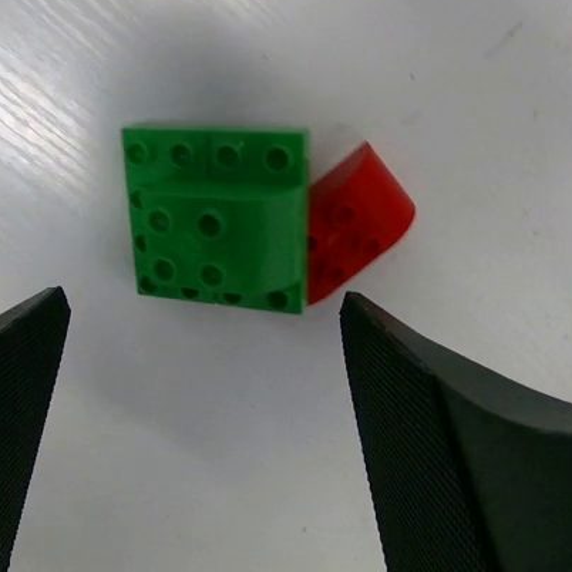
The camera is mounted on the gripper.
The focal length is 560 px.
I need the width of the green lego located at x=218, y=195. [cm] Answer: 5.8
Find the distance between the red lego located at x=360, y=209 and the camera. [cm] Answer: 18.5
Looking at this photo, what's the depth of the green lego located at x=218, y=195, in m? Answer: 0.165
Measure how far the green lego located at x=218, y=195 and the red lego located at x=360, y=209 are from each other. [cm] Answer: 5.1
